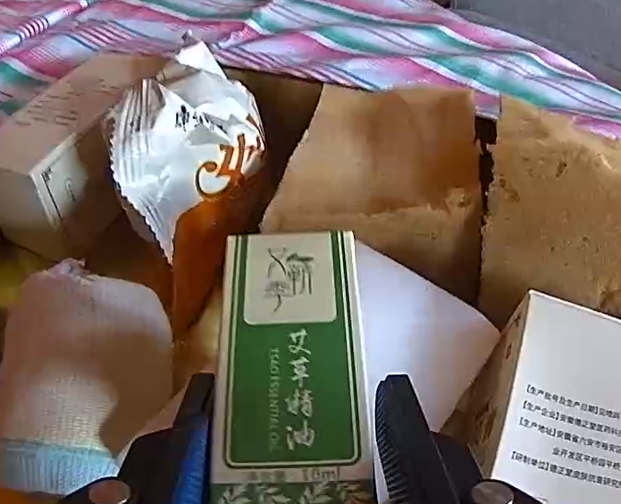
**For this image, determine the depth of pixel (537, 369).**
That's 4.9 inches.

**which one closer to camera, pixel (608, 368) or pixel (11, 163)?**
Pixel (608, 368) sits closer.

**Please compare pixel (583, 214) and pixel (590, 26) and say which is nearer to the camera.**
Pixel (583, 214) is closest.

**Which is closest to the camera between pixel (490, 351) and pixel (20, 170)?**
I'd say pixel (490, 351).

